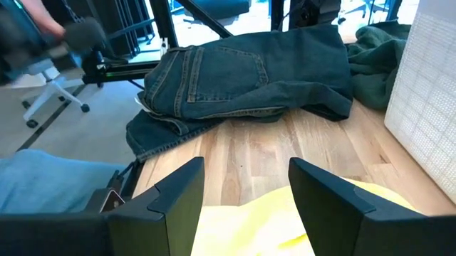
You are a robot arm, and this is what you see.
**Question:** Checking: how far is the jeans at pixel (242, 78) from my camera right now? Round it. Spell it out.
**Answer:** forty-eight centimetres

